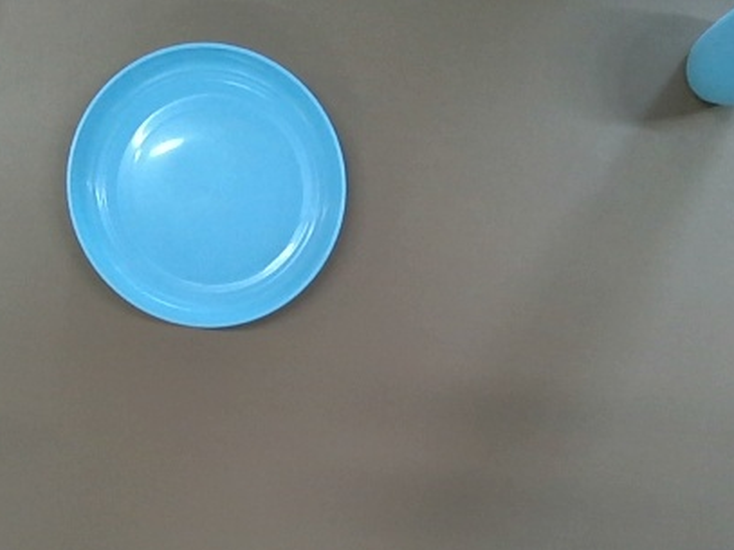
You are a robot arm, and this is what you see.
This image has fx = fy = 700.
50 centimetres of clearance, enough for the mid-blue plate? yes
